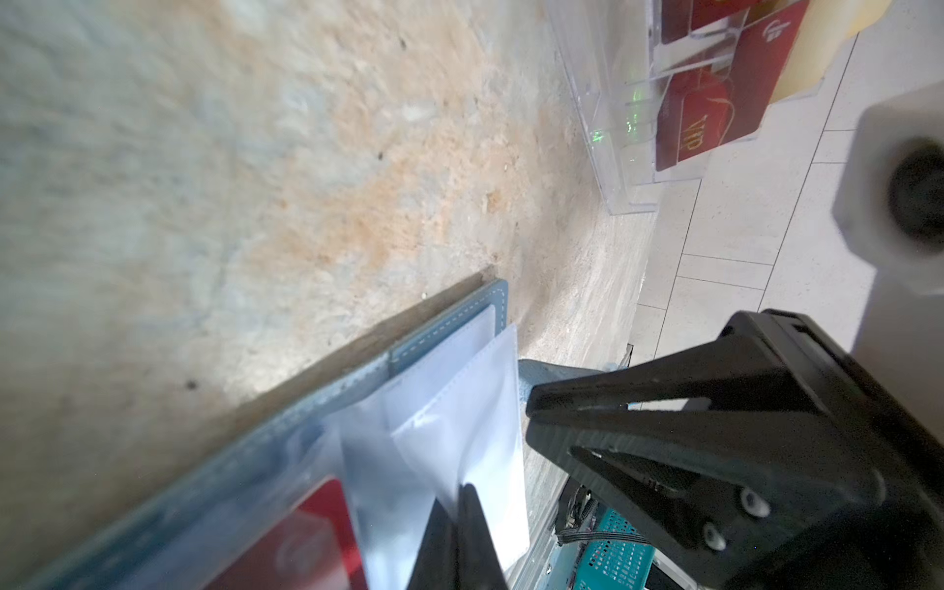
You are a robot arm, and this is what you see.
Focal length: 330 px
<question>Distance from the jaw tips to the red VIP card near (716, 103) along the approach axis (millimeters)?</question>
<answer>141</answer>
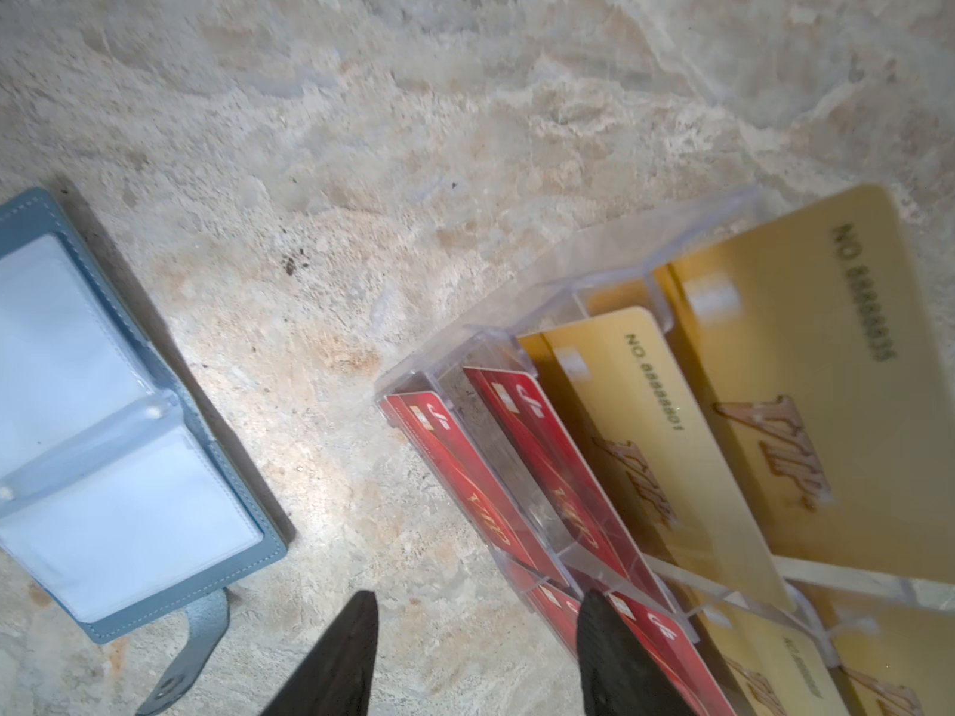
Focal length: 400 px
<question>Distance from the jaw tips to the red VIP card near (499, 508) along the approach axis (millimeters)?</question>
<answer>53</answer>
